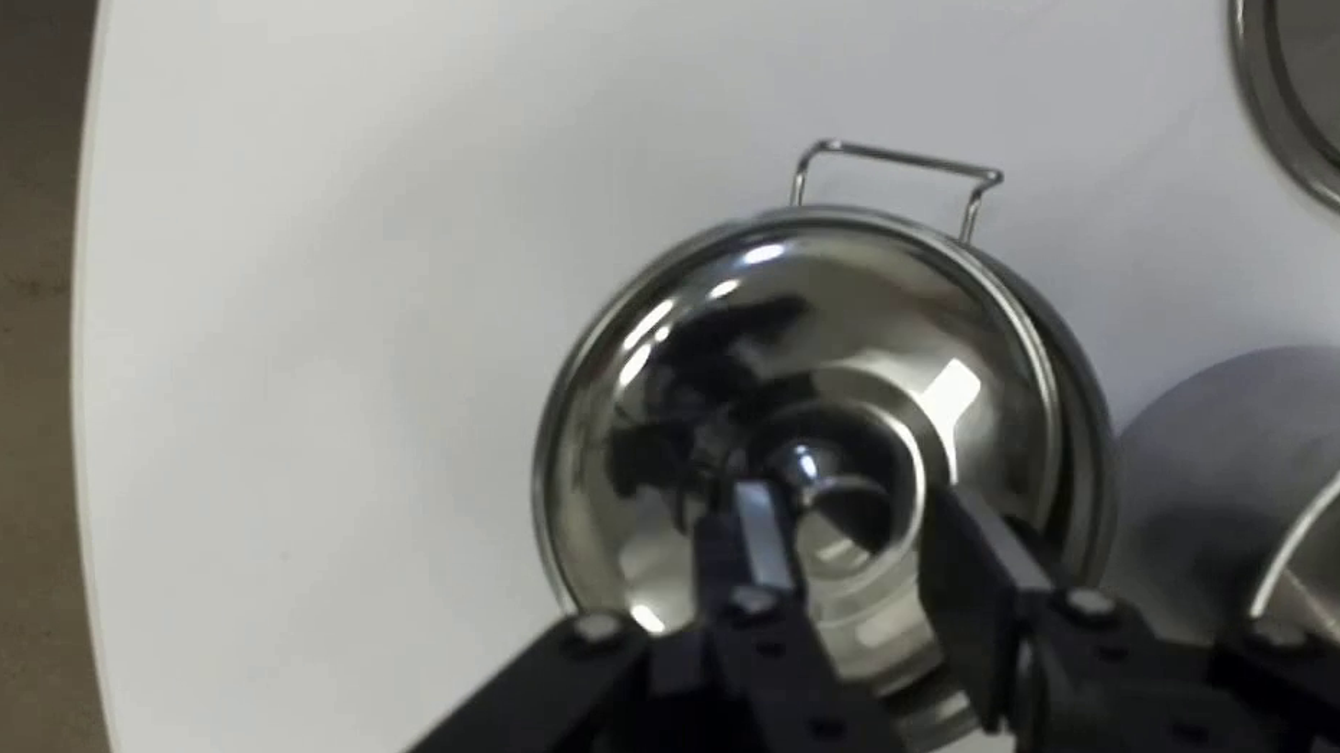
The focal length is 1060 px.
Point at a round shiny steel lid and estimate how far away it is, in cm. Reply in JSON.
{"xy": [815, 354], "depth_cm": 18.1}
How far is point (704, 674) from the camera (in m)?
0.12
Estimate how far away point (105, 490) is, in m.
0.23
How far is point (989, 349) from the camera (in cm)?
18.0
